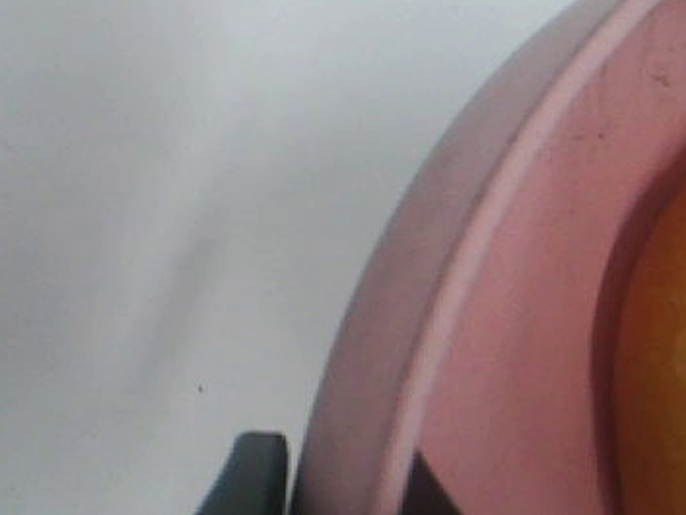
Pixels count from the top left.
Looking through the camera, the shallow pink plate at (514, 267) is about 13.6 centimetres away.
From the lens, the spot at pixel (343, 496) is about 9.7 centimetres away.
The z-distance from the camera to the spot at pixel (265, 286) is 26.2 centimetres.
